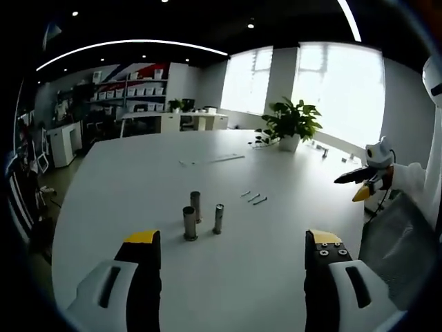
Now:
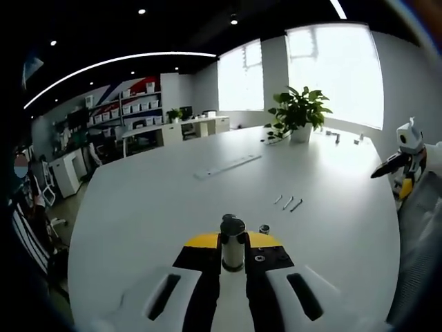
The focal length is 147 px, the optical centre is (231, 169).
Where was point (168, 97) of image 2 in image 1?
[174, 86]
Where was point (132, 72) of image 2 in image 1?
[144, 56]
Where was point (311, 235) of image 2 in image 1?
[265, 227]
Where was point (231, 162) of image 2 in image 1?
[216, 157]
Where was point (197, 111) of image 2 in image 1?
[199, 105]
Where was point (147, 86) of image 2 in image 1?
[155, 72]
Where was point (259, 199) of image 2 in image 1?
[229, 190]
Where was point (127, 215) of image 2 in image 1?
[117, 185]
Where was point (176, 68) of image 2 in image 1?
[186, 60]
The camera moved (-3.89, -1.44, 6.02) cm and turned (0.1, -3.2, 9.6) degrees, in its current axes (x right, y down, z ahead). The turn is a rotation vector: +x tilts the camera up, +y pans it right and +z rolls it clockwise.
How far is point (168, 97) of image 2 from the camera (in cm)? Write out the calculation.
Same point in image 1: (174, 86)
Lens distortion: too large to triangulate
Depth ≈ 457.9 cm
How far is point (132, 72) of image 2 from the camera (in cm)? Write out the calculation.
Same point in image 1: (144, 56)
Lens distortion: too large to triangulate
Depth ≈ 348.0 cm
